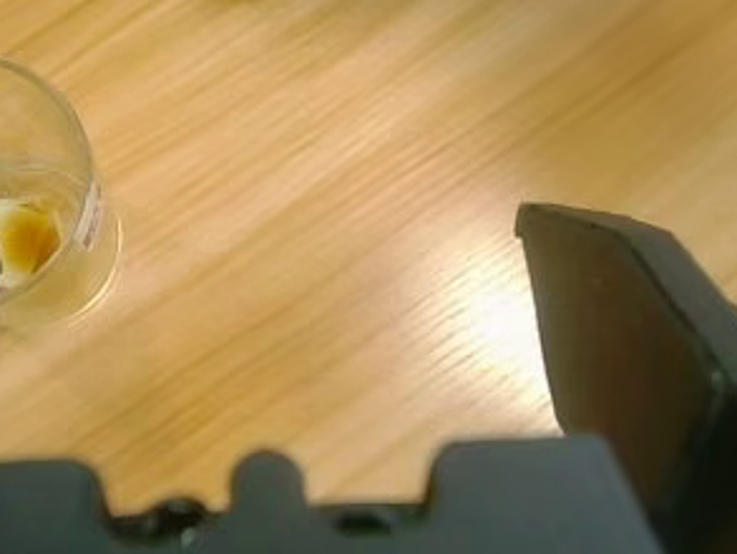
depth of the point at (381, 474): 27.2 cm
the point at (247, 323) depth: 27.1 cm
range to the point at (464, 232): 29.3 cm
